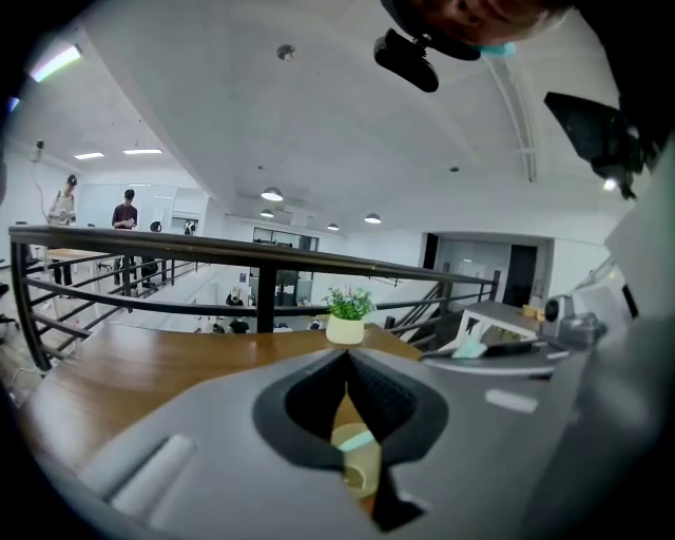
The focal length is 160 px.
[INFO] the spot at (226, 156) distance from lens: 2.86 meters
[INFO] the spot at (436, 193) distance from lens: 3.92 meters
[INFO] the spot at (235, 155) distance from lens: 3.04 meters
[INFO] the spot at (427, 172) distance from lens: 3.27 meters
